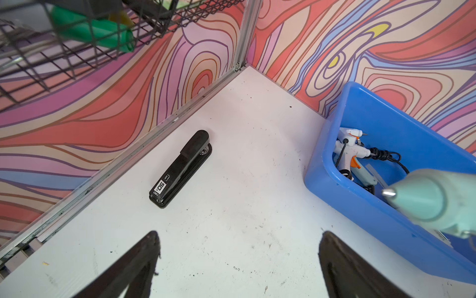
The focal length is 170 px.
[request] How far sideways must you move the gripper to be aligned with the black stapler, in inches?
[reply] Left by 4.1 inches
[request] What's the remaining forward stroke to the black stapler, in inches?
[reply] About 7.3 inches
